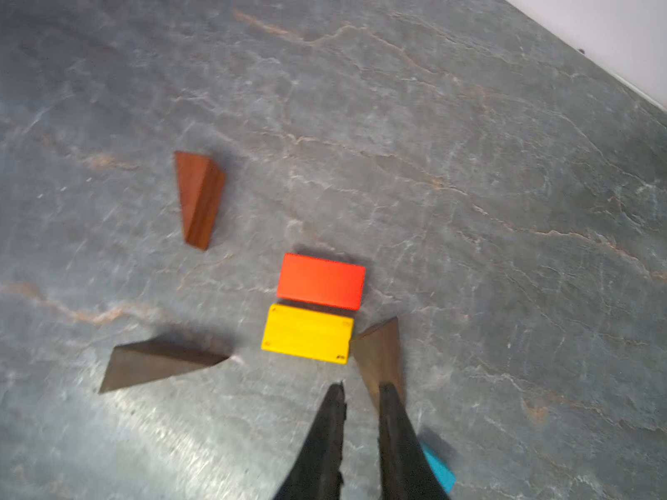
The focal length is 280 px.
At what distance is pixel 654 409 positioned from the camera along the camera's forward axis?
0.654ft

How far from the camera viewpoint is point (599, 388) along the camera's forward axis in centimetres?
20.2

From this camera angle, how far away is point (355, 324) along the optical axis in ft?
0.692

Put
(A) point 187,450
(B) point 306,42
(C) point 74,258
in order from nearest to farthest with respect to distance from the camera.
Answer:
(A) point 187,450
(C) point 74,258
(B) point 306,42

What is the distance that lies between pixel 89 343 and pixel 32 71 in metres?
0.216

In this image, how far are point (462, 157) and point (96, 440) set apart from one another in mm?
332

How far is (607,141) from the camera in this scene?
9.53 inches

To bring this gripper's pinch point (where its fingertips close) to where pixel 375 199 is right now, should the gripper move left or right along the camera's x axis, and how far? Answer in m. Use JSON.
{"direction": "right", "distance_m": 0.027}

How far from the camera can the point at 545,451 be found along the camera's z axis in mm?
195

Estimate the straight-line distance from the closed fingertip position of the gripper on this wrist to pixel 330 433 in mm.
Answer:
26

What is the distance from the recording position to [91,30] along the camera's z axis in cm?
25.9

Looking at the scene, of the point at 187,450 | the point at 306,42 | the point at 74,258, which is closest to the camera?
the point at 187,450

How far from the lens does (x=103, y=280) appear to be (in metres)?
0.218

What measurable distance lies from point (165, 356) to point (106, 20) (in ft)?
0.914

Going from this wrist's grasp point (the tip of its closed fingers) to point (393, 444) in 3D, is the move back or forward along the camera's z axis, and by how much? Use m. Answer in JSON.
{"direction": "back", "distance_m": 0.028}

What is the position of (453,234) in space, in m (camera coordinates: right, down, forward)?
(0.100, -0.012, 0.224)

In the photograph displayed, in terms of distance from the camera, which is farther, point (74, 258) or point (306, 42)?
point (306, 42)

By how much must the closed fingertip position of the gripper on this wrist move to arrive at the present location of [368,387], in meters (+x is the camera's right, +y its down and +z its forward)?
(0.017, 0.042, 0.105)

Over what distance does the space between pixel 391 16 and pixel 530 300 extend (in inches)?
10.80

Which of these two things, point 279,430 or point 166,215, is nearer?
point 279,430

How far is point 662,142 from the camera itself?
0.242m

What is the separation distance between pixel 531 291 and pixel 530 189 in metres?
0.084

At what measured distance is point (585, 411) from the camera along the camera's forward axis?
199mm

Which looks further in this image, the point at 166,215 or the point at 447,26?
the point at 447,26

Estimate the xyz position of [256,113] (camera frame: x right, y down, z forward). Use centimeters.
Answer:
(-6.5, -10.9, 24.4)

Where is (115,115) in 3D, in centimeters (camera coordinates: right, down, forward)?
(-17.7, -10.3, 24.4)

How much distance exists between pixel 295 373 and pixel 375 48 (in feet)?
0.894
